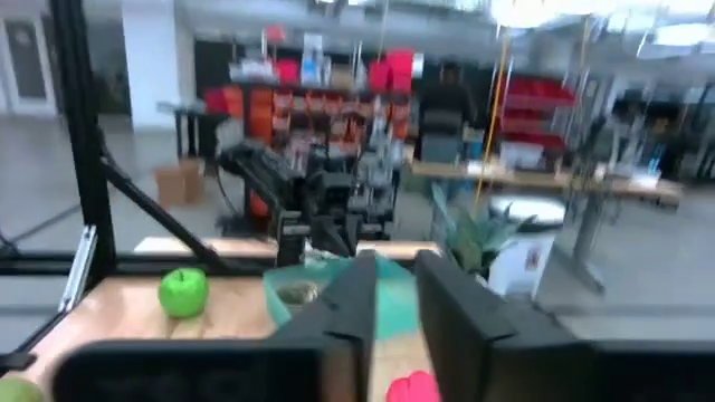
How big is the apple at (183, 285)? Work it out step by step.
Actual span ≈ 8.1 cm
Opposite edges: (183, 268), (183, 317)
Apparent span = 317 − 268 = 49 px
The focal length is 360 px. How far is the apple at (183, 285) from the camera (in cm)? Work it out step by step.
Distance from the camera = focal length × actual span / apparent span = 360 × 8.1 / 49 = 59.5 cm
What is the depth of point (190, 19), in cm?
440.0
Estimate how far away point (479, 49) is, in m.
4.470
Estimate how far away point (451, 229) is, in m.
0.618
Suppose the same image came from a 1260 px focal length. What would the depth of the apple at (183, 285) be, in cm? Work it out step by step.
Distance from the camera = focal length × actual span / apparent span = 1260 × 8.1 / 49 = 208.3 cm
